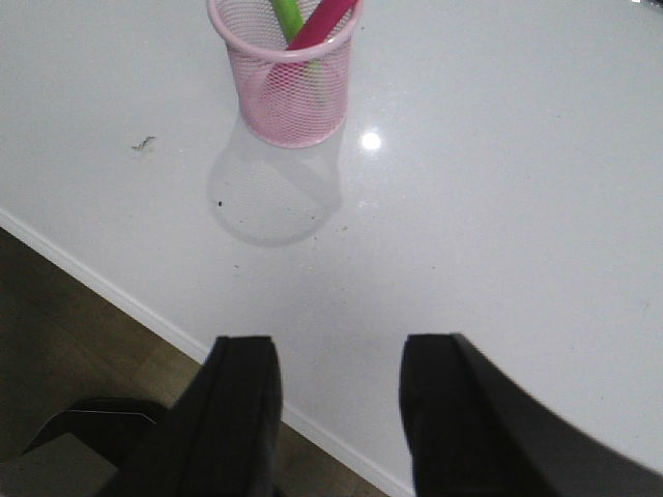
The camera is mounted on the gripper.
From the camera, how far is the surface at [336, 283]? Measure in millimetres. 337
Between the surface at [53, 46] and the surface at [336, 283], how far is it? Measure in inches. 11.7
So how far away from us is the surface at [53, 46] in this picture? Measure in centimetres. 40.8
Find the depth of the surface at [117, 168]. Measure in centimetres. 36.8
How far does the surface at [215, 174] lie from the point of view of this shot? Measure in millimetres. 366
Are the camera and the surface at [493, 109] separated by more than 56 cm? No.
